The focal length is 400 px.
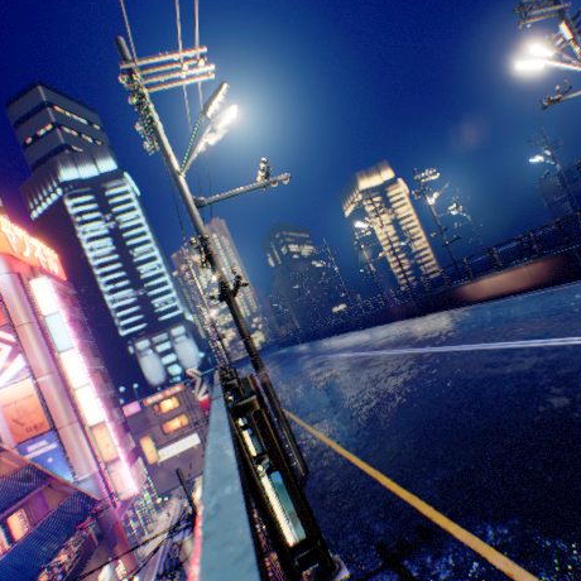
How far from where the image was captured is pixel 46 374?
34623 millimetres

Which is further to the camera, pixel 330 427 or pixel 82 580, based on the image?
pixel 82 580

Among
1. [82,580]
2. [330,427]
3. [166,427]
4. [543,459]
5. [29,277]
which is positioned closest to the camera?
[543,459]

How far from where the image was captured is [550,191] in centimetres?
4478

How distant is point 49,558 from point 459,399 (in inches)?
926

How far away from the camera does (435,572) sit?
3826 mm

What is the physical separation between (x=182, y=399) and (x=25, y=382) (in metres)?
28.3

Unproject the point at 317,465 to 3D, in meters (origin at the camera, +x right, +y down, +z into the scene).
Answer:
(0.60, 3.68, 8.26)

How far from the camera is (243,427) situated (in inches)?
279

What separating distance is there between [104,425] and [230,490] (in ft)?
133

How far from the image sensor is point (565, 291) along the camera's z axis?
48.3 feet

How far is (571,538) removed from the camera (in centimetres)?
345

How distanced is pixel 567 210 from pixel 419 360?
4220 cm

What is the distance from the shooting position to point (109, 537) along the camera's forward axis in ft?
93.9

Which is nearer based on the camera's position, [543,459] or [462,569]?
[462,569]

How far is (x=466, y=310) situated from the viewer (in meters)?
21.4

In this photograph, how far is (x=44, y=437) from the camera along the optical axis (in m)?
32.9

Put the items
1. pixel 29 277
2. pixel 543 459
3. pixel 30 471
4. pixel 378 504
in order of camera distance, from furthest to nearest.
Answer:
pixel 29 277 → pixel 30 471 → pixel 378 504 → pixel 543 459

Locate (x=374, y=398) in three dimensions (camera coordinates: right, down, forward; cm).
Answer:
(250, 320, 1157)

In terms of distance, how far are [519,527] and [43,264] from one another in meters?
48.5

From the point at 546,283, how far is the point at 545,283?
66 mm

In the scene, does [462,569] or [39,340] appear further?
[39,340]

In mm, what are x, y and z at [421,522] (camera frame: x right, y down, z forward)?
(1620, 2864, 4738)
